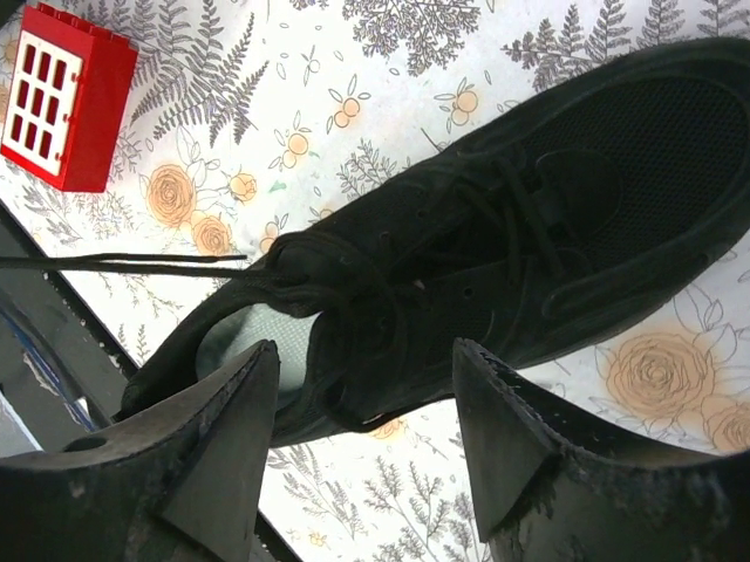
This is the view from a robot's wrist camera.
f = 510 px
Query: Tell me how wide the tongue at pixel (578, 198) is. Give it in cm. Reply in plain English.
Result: The tongue at pixel (578, 198) has a width of 2.5 centimeters.
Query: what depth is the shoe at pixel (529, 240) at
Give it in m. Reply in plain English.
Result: The estimated depth of the shoe at pixel (529, 240) from the camera is 0.169 meters.
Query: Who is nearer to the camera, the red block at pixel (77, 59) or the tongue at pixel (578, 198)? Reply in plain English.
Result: Between the red block at pixel (77, 59) and the tongue at pixel (578, 198), the lens is nearest to the tongue.
